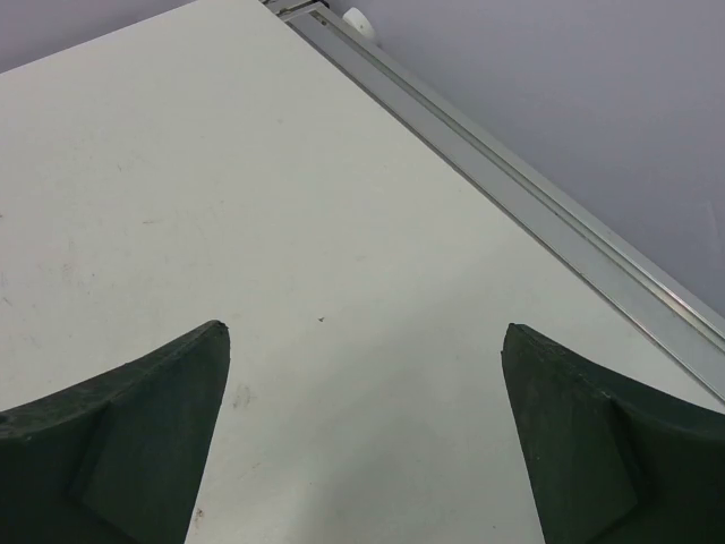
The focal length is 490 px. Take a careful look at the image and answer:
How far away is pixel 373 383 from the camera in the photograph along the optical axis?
0.793 feet

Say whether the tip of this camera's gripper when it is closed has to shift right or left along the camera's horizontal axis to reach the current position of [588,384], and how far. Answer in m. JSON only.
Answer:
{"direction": "right", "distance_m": 0.042}

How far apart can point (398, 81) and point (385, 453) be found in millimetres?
303

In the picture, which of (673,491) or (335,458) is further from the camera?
(335,458)

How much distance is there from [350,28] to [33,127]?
0.280 meters

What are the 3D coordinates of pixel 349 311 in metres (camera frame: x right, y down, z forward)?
(-0.007, 0.021, 0.267)

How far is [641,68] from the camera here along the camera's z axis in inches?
10.30

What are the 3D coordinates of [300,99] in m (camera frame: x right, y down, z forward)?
(-0.047, -0.132, 0.376)

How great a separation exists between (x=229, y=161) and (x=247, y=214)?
5.3 centimetres

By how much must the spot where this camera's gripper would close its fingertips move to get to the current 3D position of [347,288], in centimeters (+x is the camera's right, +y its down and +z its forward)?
(-0.9, -0.9, 12.6)

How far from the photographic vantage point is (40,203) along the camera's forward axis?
334 mm

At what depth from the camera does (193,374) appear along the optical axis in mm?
120

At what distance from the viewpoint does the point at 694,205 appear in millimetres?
272

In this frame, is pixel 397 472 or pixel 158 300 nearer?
pixel 397 472

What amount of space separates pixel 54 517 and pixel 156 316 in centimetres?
21.8

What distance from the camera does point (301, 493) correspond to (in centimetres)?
21.6

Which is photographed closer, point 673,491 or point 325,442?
point 673,491

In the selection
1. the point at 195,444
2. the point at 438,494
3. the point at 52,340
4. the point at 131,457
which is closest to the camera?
the point at 131,457

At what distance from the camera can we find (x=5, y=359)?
0.267 m

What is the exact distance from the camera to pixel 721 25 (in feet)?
0.722

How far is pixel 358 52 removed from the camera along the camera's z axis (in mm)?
436

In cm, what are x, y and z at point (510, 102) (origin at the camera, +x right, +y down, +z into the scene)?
(10.9, -12.4, 35.7)

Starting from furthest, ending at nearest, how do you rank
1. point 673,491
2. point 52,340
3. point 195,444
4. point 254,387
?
point 52,340
point 254,387
point 195,444
point 673,491

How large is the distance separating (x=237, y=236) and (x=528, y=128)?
21.9 centimetres

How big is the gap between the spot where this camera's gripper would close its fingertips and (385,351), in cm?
10.5

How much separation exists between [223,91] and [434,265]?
23.3 centimetres

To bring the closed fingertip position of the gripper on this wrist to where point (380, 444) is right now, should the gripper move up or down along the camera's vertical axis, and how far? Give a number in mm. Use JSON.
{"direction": "down", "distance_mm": 61}
